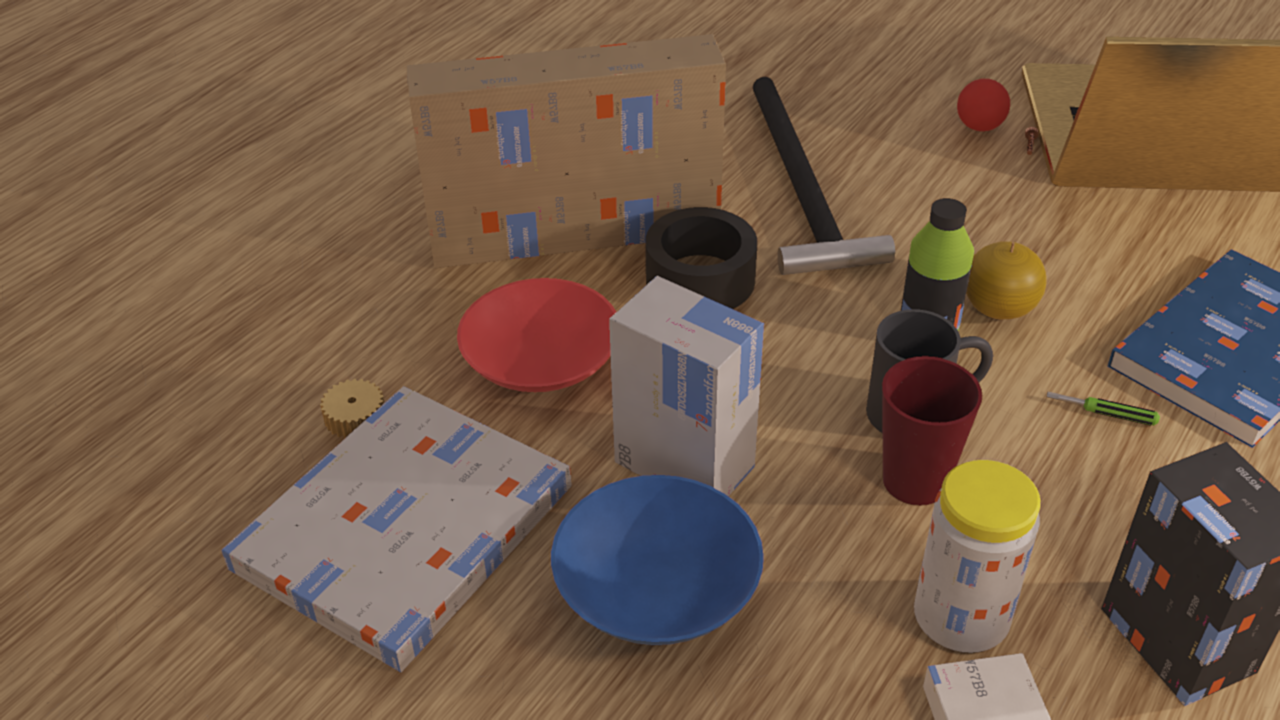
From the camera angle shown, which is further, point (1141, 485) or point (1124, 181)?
point (1124, 181)

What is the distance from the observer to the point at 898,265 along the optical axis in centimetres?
132.8

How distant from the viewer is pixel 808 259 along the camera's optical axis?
1304mm

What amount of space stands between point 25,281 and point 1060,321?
99.2 cm

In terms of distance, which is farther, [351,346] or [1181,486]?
[351,346]

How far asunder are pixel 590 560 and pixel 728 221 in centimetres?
40.4

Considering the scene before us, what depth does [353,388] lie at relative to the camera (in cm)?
118.3

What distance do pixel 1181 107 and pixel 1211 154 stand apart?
0.087m

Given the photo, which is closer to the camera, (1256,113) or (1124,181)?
(1256,113)

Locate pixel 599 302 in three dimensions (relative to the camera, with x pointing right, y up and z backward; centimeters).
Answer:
(-3.7, 5.3, -124.7)

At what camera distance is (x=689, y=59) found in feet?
4.073

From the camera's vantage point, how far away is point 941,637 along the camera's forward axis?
0.991 m

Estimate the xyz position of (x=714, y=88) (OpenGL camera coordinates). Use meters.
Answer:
(0.068, 0.249, -1.252)

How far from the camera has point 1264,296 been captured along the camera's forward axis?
1.254 metres

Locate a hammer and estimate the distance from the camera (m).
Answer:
[813, 202], 1.365 m

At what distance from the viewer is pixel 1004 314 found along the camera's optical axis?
1.239m

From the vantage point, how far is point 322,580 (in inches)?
40.28

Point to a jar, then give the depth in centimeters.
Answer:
[976,555], 91.9 centimeters

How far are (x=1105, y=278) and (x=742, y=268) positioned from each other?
35.6cm
